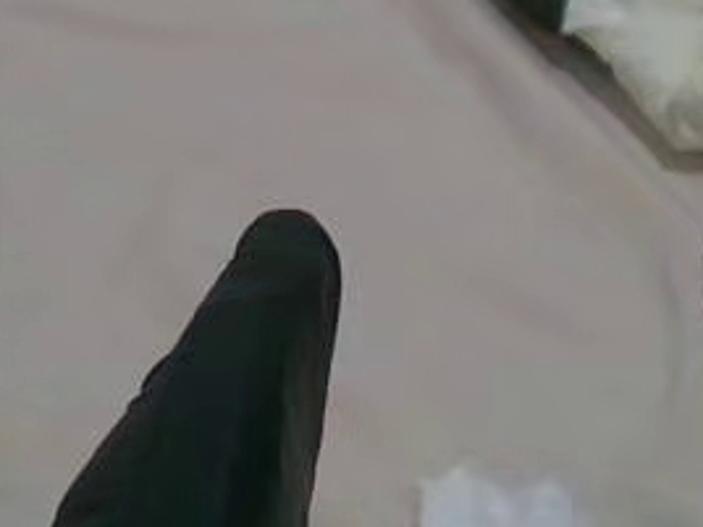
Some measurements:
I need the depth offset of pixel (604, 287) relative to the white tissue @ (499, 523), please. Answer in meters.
0.078
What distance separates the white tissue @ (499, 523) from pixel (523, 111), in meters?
0.256
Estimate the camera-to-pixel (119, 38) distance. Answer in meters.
0.663
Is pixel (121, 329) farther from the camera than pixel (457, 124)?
No
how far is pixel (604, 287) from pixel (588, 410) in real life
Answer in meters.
0.073
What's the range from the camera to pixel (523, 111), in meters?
0.623
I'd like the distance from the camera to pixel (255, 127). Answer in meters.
0.615
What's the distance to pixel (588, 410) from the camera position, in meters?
0.505
